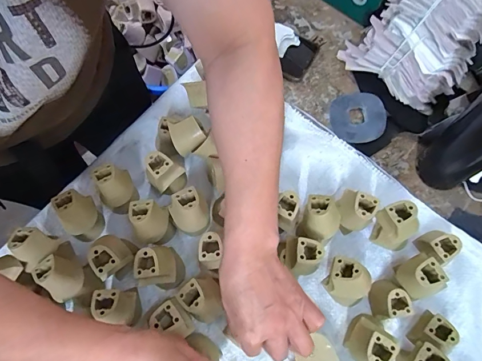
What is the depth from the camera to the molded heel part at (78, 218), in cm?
42.8
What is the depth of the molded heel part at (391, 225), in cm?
42.0
